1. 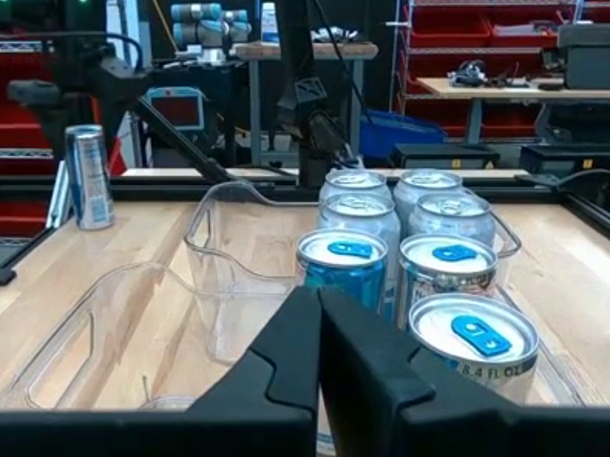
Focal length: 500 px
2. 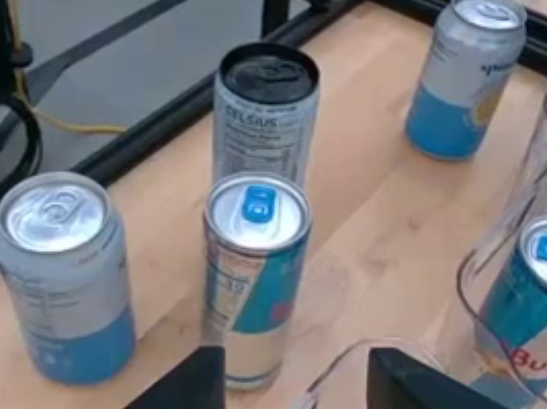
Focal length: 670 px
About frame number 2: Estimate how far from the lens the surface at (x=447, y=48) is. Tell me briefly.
Measured from the camera, the surface at (x=447, y=48) is 505mm away.
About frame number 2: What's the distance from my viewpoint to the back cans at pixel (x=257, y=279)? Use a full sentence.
The back cans at pixel (x=257, y=279) lie at roughly 318mm from the camera.
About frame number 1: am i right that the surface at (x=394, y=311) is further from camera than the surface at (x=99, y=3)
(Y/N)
N
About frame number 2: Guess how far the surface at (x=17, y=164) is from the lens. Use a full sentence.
The z-distance from the camera to the surface at (x=17, y=164) is 1640mm.
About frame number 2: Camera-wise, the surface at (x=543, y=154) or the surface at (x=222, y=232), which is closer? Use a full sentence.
Measured from the camera, the closer of the surface at (x=543, y=154) and the surface at (x=222, y=232) is the surface at (x=222, y=232).
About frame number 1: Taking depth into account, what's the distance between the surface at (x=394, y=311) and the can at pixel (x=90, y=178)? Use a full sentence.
The actual distance between the surface at (x=394, y=311) and the can at pixel (x=90, y=178) is close to 497mm.
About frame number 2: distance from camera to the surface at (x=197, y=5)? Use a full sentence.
Along the camera's viewing axis, the surface at (x=197, y=5) is 2454mm out.
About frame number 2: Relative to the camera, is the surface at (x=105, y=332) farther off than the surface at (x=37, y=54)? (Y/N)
N
